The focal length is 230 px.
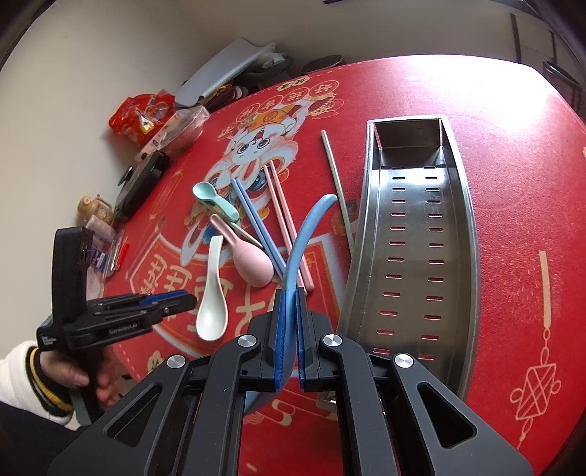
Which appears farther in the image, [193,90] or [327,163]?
[193,90]

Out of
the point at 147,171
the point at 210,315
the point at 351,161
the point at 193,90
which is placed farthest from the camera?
the point at 193,90

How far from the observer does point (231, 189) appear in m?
0.36

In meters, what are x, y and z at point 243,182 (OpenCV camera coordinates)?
(-0.072, -0.098, 0.350)

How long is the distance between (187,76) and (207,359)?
1360 millimetres

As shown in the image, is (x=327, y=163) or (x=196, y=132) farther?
(x=196, y=132)

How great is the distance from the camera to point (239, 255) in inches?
9.78

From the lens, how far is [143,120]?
63.4 centimetres

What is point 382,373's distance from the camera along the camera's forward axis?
64mm

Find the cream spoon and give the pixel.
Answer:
[212,293]

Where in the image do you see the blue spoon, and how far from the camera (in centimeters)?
(307, 223), 13.4 centimeters

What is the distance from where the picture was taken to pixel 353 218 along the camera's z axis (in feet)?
0.73

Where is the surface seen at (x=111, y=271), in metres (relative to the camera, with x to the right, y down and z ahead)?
(-0.479, 0.075, 0.473)

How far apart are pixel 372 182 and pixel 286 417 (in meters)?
0.23

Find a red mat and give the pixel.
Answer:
[513, 183]

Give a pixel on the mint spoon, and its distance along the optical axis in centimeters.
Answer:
(216, 199), 32.5 centimeters

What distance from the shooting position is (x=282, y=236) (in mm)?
256

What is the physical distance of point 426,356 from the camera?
0.431 feet

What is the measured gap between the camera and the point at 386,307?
0.17 m

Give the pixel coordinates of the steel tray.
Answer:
(453, 219)

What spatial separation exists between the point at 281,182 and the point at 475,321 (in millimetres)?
274

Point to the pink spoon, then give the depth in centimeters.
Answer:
(253, 263), 23.5 centimeters

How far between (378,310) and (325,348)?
11.4cm
